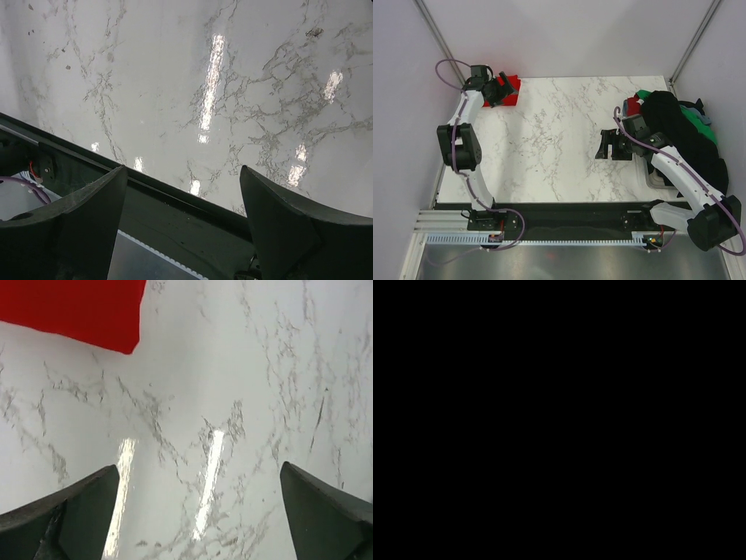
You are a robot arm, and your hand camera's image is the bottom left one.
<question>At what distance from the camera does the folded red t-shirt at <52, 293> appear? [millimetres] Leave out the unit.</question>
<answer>227</answer>
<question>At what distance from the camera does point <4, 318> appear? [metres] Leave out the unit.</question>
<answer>0.217</answer>
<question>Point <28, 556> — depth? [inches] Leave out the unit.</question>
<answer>2.8</answer>
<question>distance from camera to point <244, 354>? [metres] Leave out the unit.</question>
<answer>0.327</answer>
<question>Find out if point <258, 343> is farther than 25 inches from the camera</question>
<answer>No.</answer>
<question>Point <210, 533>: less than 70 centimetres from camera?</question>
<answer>Yes.</answer>
